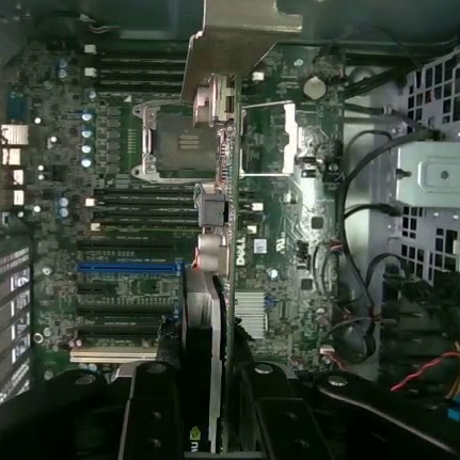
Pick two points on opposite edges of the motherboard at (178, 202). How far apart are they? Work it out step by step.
Actual size ≈ 29.3 cm
Endpoints: (14, 210), (333, 195)
Size in pixels = √((333 - 14)² + (210 - 195)²) = 319 px
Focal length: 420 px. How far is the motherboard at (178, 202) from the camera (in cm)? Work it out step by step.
Distance = focal length · actual size / size in pixels = 420 · 29.3 / 319 = 38.6 cm
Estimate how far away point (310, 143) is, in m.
0.39
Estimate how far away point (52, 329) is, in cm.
39.5
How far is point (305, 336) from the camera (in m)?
0.40
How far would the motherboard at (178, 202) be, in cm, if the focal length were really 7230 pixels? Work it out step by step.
Distance = focal length · actual size / size in pixels = 7230 · 29.3 / 319 = 664.1 cm
